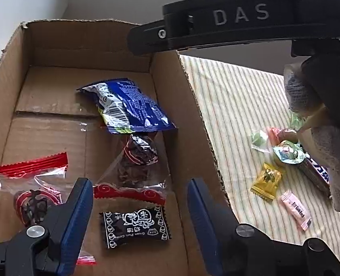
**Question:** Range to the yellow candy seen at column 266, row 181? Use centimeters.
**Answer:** 25.0 centimeters.

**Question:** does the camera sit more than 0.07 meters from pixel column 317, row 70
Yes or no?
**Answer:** Yes.

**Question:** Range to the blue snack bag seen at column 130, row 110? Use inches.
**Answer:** 8.4 inches.

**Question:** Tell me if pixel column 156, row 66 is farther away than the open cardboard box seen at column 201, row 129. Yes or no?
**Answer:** Yes.

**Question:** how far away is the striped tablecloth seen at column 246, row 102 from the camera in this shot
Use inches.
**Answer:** 13.0 inches.

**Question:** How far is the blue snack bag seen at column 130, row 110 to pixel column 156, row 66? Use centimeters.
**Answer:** 9.5 centimeters.

